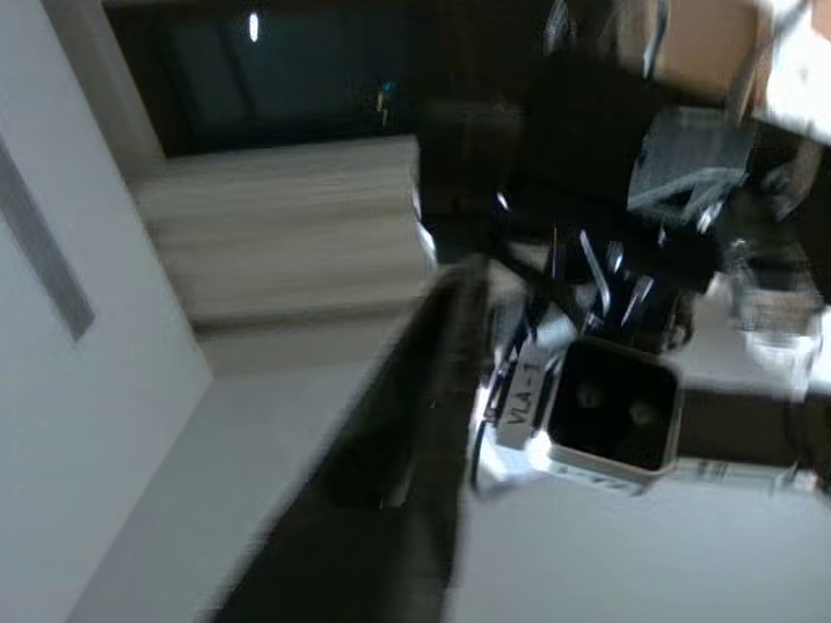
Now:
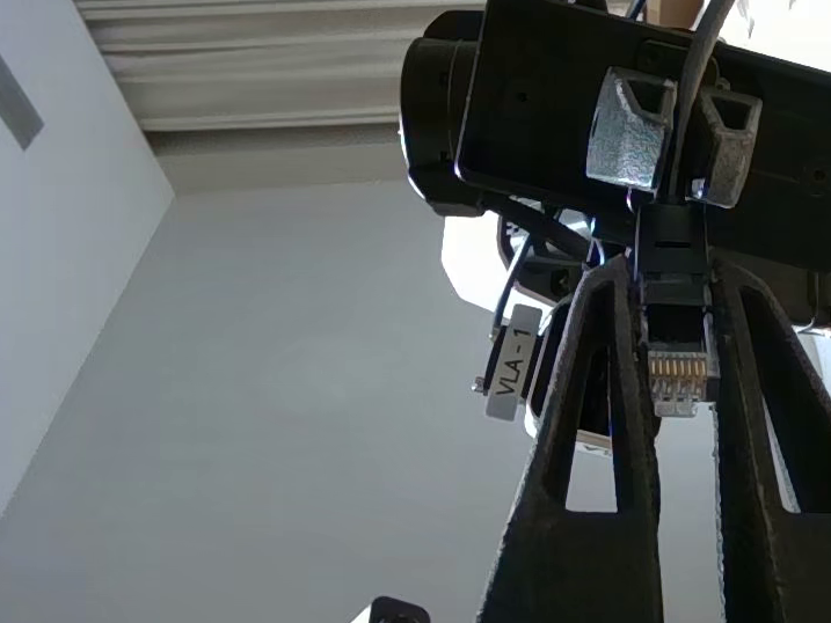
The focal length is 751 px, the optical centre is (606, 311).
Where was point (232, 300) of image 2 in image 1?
[259, 478]
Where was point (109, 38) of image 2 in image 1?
[164, 235]
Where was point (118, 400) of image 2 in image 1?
[138, 585]
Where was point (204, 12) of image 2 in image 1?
[250, 208]
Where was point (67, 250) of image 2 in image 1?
[105, 434]
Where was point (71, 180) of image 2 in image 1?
[115, 366]
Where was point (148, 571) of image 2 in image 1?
out of view
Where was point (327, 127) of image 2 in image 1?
[359, 307]
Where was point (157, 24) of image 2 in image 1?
[207, 221]
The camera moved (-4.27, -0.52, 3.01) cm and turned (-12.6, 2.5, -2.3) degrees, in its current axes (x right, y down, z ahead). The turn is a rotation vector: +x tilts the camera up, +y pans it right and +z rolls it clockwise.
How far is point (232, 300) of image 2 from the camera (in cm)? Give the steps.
In image 1: (259, 478)
Lens distortion: small
Without the rotation = (259, 478) rotated by (12.6, -2.5, 2.3) degrees = (223, 297)
Shift in x = 223 - 232 = -9 px, too small to triangulate
Estimated depth ≈ 260.1 cm
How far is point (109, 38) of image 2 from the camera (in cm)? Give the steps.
In image 1: (164, 235)
Lens distortion: small
Without the rotation = (164, 235) rotated by (12.6, -2.5, 2.3) degrees = (101, 36)
Shift in x = 101 - 109 = -8 px, too small to triangulate
Estimated depth ≈ 272.3 cm
